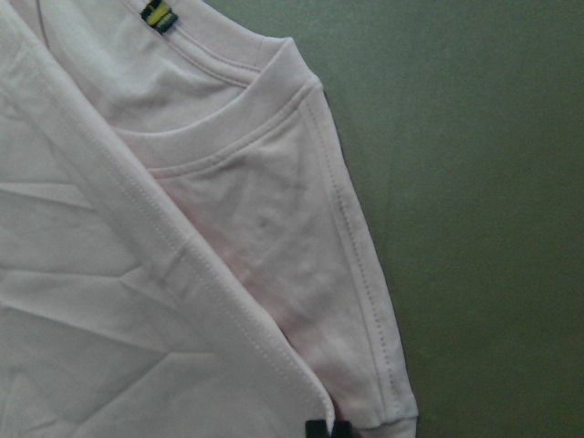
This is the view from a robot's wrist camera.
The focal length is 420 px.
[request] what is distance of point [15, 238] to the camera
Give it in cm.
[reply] Roughly 20.6 centimetres.
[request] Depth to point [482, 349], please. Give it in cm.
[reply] Roughly 15.3 centimetres.
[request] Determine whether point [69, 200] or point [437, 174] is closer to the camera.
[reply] Point [437, 174].
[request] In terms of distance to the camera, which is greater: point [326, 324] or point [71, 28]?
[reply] Point [71, 28].
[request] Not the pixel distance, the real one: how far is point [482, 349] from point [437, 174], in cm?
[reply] Roughly 6.6 centimetres.
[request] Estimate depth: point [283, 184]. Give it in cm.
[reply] Roughly 17.5 centimetres.
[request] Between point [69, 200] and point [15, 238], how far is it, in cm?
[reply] Roughly 3.6 centimetres.
